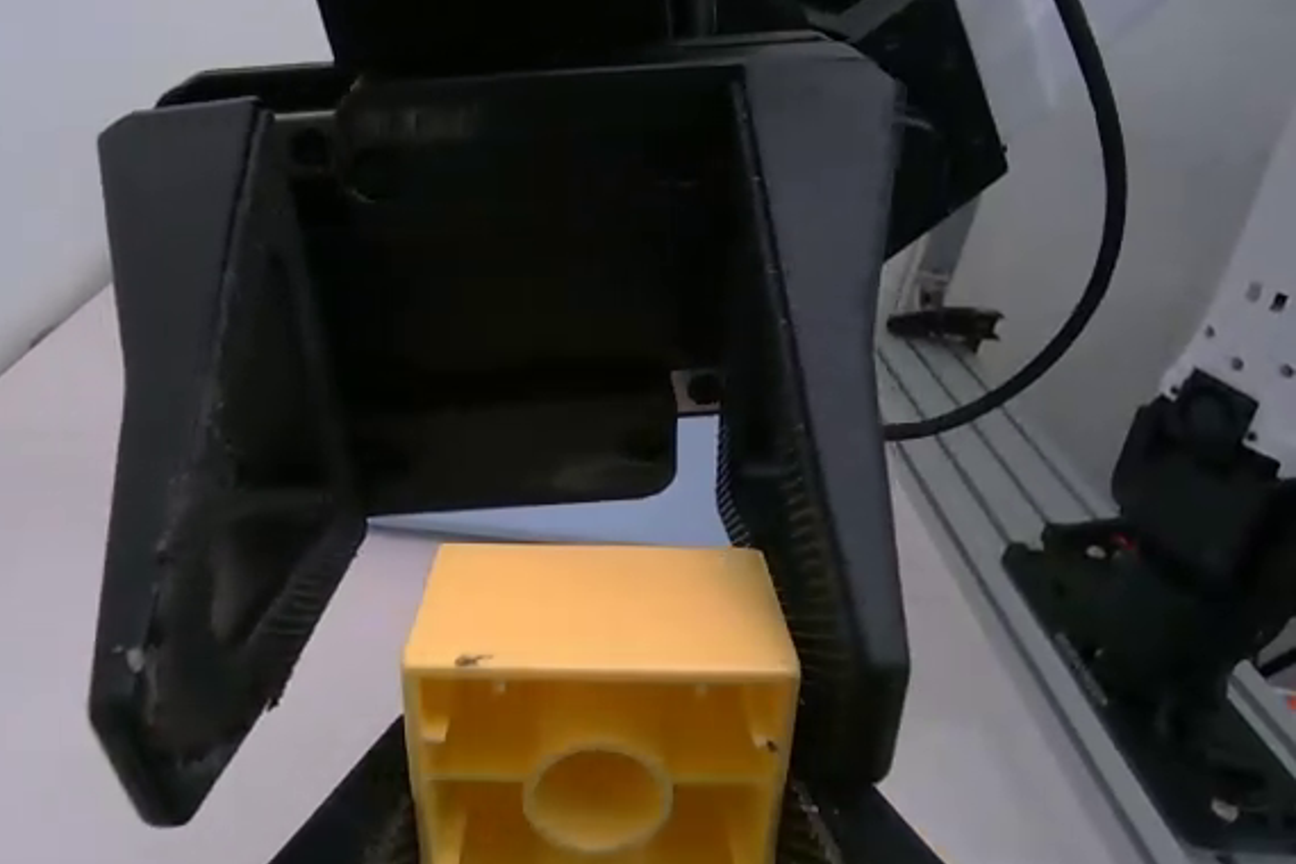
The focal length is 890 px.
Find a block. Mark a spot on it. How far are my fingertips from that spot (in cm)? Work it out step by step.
Where the fingertips would meet: at (592, 753), depth ≈ 9.5 cm
Block: at (603, 615), depth ≈ 7.6 cm
Forward = object depth - fingertip depth = 7.6 - 9.5 = -1.9 cm
Right of the fingertips ≈ 0.1 cm
Down from the fingertips ≈ -1.9 cm
Total distance = sqrt(forward^2 + right^2 + down^2) = sqrt((-1.9)^2 + 0.1^2 + (-1.9)^2) = 2.7 cm
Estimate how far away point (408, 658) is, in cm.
7.0
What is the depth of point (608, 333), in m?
0.137
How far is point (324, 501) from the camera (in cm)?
12.1
